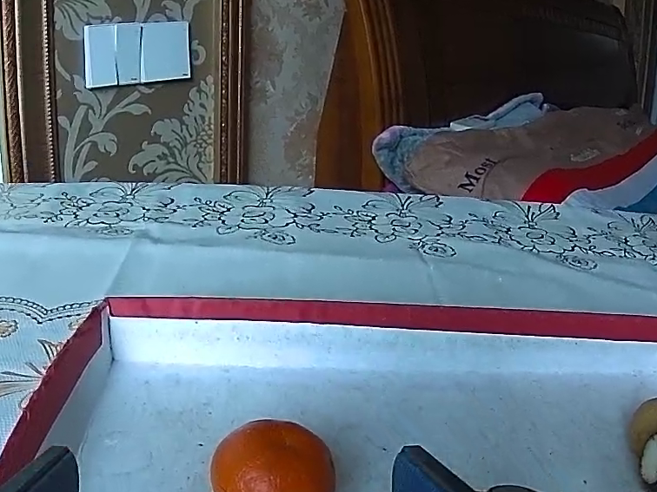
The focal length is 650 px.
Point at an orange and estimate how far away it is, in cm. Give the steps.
Pixel: (269, 474)
Opposite edges: (210, 478), (335, 478)
Size in the image = 335 - 210 = 125 px
True size ~ 4.3 cm
Depth = focal length * true size / size in the image = 650 * 4.3 / 125 = 22.4 cm
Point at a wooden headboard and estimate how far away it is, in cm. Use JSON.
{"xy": [443, 35], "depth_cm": 125.8}
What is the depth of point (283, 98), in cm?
117.5
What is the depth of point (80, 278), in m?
0.415
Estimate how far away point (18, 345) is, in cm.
34.1
